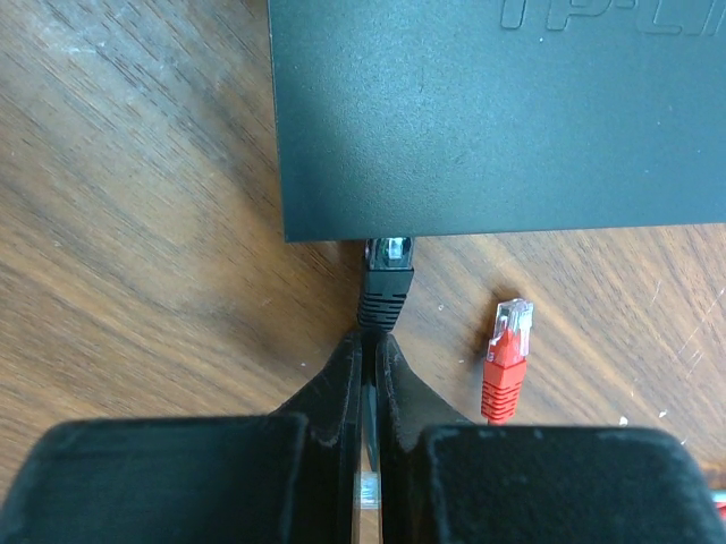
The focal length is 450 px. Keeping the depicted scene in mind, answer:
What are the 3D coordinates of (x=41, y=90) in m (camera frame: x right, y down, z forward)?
(-0.074, -0.042, 0.098)

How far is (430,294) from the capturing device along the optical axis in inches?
5.74

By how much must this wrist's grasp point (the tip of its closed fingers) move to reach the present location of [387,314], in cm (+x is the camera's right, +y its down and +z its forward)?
(0.6, -0.7, -1.7)

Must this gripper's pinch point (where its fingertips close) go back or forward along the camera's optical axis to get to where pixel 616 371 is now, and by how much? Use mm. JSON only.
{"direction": "forward", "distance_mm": 33}

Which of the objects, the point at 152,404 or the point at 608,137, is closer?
the point at 608,137

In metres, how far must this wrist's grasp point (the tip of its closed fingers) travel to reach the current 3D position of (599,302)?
0.085

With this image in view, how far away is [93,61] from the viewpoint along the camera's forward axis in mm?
97

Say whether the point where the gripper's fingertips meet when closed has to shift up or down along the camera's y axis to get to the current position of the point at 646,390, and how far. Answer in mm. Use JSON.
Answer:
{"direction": "down", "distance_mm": 31}

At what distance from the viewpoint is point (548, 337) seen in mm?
165

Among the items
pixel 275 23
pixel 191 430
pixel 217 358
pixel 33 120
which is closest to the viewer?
pixel 191 430

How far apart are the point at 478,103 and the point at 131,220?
0.091 meters

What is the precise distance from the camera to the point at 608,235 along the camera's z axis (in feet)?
0.476

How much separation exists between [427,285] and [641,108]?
2.91 inches

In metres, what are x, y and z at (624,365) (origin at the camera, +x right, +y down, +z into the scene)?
(0.103, 0.035, 0.181)

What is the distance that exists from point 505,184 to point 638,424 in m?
0.164

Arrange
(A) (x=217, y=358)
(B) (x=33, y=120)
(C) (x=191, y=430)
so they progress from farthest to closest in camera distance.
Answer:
(A) (x=217, y=358) > (B) (x=33, y=120) > (C) (x=191, y=430)

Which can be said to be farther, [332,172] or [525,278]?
[525,278]

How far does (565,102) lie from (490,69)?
0.019 m

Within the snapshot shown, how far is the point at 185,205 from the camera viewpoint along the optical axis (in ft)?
0.385

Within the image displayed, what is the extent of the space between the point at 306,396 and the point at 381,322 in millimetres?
51

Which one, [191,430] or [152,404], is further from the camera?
[152,404]

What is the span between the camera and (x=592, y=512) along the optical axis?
30 mm

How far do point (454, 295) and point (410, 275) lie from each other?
2.8 cm

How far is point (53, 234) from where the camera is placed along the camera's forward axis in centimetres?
11.5

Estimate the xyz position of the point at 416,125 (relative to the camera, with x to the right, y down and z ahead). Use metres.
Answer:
(0.009, -0.032, 0.093)

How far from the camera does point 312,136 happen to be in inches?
3.59

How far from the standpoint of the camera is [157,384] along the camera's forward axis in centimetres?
14.6
